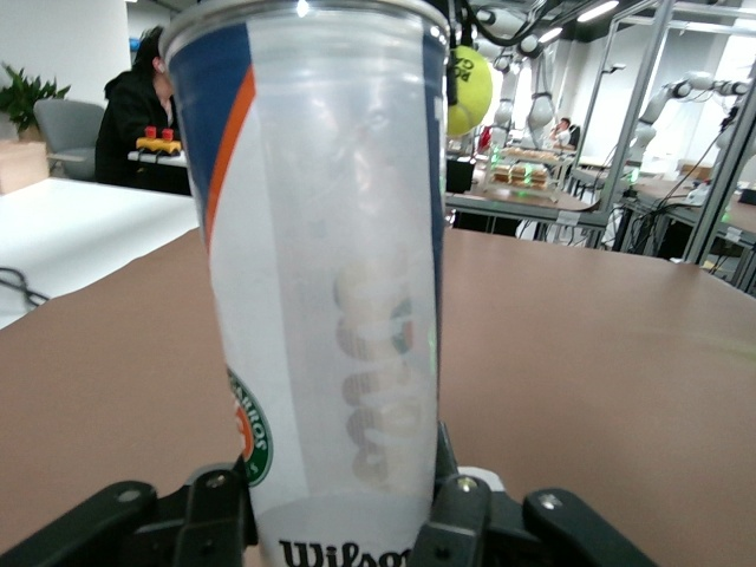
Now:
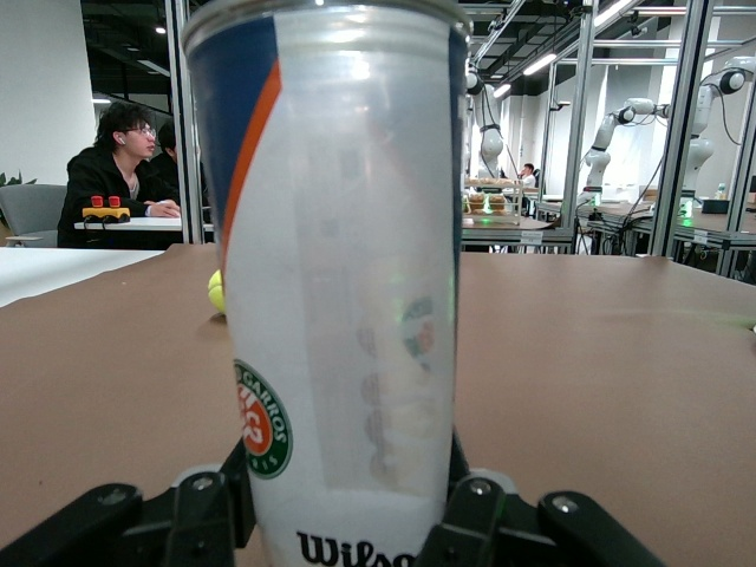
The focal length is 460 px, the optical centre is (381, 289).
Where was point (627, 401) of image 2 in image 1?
[658, 431]
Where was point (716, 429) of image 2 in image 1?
[725, 466]
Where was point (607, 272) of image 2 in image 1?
[643, 280]
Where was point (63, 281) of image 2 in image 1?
[155, 238]
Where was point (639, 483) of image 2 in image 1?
[665, 506]
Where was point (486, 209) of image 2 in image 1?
[526, 182]
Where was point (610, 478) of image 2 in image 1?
[643, 500]
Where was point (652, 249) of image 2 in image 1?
[687, 255]
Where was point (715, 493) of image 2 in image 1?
[719, 521]
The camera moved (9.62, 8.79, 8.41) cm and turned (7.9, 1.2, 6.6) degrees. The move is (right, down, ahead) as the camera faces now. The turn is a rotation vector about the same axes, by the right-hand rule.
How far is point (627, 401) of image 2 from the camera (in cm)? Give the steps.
In image 1: (658, 431)
Lens distortion: small
Without the rotation = (658, 431) rotated by (-7.9, -1.2, -6.6) degrees = (677, 467)
Shift in y = 467 - 401 = 66 px
Pixels from centre = 467 - 289 = 178 px
Depth = (focal length · move down - pixels from centre · move ahead) / shift = (460 · 8.79 - 178 · 8.41) / 66 = (4043.4 - 1496.98) / 66 = 2546.42 / 66 = 38.6 cm
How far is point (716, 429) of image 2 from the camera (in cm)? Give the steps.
In image 1: (725, 466)
Lens distortion: small
Without the rotation = (725, 466) rotated by (-7.9, -1.2, -6.6) degrees = (752, 496)
Shift in y = 496 - 429 = 67 px
Pixels from centre = 496 - 289 = 207 px
Depth = (focal length · move down - pixels from centre · move ahead) / shift = (460 · 8.79 - 207 · 8.41) / 67 = (4043.4 - 1740.87) / 67 = 2302.53 / 67 = 34.4 cm
